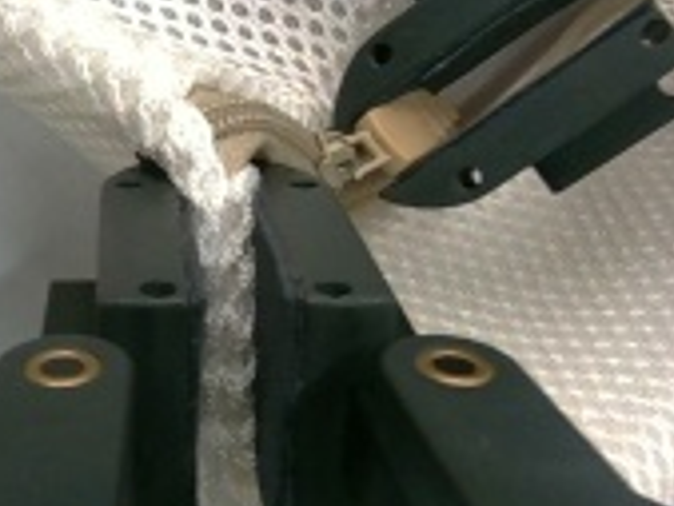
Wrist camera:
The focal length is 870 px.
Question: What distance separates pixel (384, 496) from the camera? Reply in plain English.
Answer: Close to 6.6 cm.

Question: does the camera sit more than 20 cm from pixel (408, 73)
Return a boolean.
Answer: false

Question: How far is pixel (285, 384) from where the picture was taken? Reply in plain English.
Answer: Close to 6.8 cm.

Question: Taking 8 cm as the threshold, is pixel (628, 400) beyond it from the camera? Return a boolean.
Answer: true

